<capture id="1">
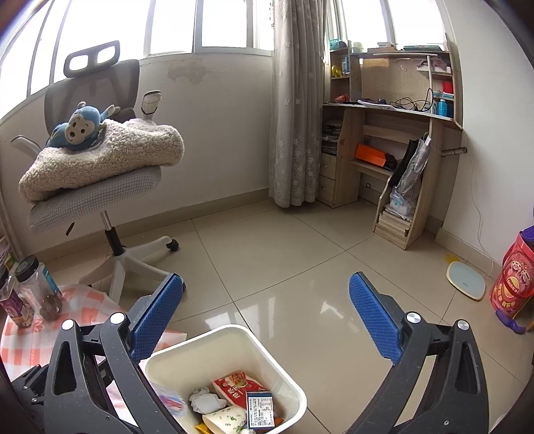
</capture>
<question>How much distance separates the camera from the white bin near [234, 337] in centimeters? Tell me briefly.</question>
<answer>34.5 centimeters from the camera.</answer>
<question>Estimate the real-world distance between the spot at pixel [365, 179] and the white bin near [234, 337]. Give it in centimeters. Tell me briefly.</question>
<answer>Straight line: 153.1 centimeters.</answer>
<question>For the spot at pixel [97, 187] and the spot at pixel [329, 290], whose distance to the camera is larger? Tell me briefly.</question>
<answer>The spot at pixel [329, 290] is the farther one.</answer>
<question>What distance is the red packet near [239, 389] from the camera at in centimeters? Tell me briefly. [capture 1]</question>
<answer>Estimated at 37.1 centimeters.</answer>
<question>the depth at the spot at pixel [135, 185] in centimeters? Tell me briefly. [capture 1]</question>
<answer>Roughly 45.1 centimeters from the viewpoint.</answer>
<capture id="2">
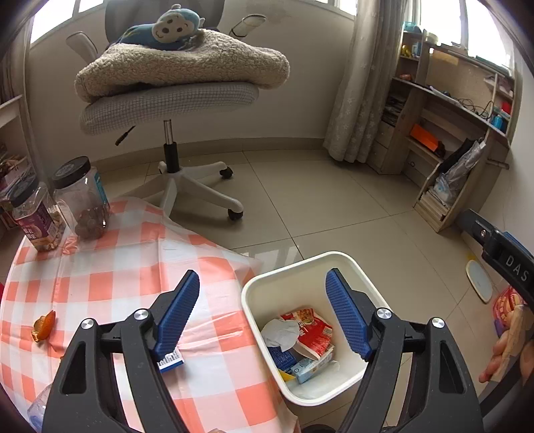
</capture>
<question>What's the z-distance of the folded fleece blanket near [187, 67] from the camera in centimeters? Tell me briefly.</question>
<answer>It's roughly 32.4 centimeters from the lens.</answer>
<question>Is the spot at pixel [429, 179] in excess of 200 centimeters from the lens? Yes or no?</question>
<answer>No.</answer>
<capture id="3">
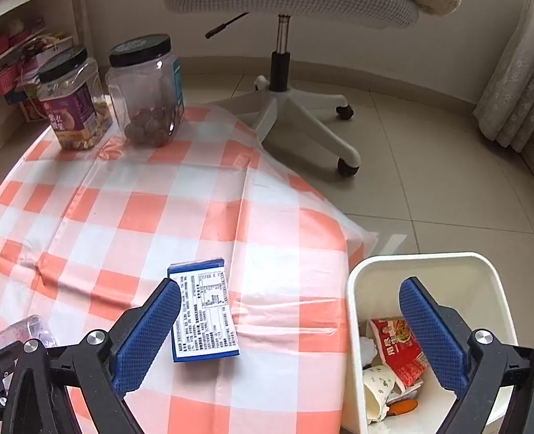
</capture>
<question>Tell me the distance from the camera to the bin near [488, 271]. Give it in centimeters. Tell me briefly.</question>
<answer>Somewhere near 26.4 centimeters.</answer>
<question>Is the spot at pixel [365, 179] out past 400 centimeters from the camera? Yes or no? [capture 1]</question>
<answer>No.</answer>
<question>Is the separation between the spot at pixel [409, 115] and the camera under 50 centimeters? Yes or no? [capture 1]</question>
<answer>No.</answer>
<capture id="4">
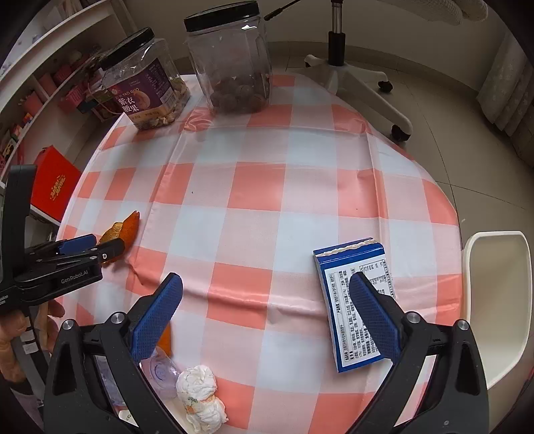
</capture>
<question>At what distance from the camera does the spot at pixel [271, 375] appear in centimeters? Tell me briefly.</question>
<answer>14.0 centimeters from the camera.</answer>
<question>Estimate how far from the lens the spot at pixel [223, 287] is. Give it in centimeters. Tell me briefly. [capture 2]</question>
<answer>It's about 30.8 centimeters away.</answer>
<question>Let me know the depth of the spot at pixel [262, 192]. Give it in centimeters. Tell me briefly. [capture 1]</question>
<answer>The spot at pixel [262, 192] sits about 150.2 centimeters away.</answer>
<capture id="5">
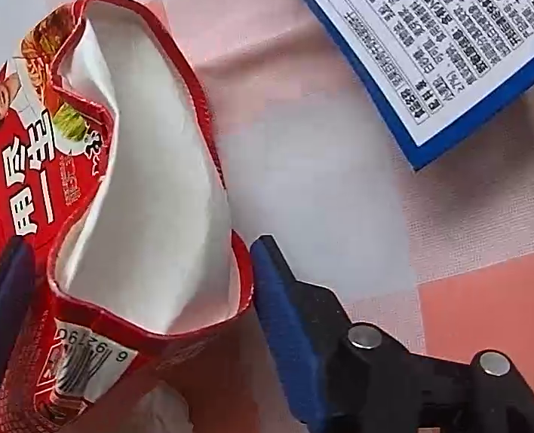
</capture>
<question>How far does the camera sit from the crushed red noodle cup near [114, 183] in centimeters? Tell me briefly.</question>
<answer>Approximately 9.6 centimeters.</answer>
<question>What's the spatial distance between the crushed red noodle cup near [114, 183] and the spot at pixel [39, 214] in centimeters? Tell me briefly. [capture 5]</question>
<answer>My estimate is 3.5 centimeters.</answer>
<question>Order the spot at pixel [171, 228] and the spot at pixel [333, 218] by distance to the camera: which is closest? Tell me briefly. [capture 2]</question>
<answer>The spot at pixel [171, 228] is the nearer one.</answer>
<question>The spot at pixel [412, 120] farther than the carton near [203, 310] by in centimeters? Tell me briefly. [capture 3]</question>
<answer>Close to 74.8 centimeters.</answer>
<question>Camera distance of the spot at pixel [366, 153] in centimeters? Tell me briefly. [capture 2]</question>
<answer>122.4 centimeters or so.</answer>
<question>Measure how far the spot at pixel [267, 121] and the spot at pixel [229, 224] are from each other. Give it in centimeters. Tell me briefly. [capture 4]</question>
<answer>Around 14.6 centimeters, point to point.</answer>
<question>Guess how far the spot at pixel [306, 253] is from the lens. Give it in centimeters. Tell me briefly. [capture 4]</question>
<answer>Looks like 18.0 centimeters.</answer>
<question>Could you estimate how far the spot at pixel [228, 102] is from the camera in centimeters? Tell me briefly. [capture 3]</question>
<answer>75.4 centimeters.</answer>
